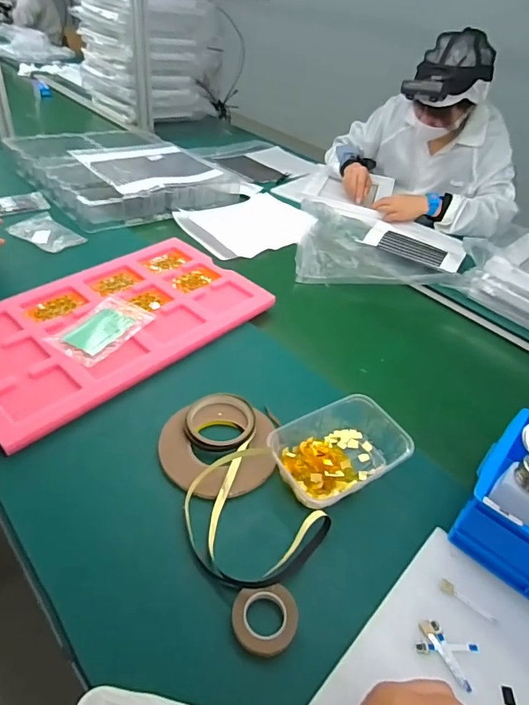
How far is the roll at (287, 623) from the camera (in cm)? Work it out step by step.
Edge pixels: (265, 587), (265, 657)
Real span ≈ 6.8 cm
Apparent span = 657 - 587 = 70 px
Focal length ≈ 450 px
Distance = focal length * real span / apparent span = 450 * 6.8 / 70 = 43.7 cm
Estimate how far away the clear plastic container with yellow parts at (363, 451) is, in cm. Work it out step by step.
Edge pixels: (282, 479), (391, 417)
Real span ≈ 16.0 cm
Apparent span = sqrt((391 - 282)^2 + (479 - 417)^2) = 125 px
Distance = focal length * real span / apparent span = 450 * 16.0 / 125 = 57.6 cm
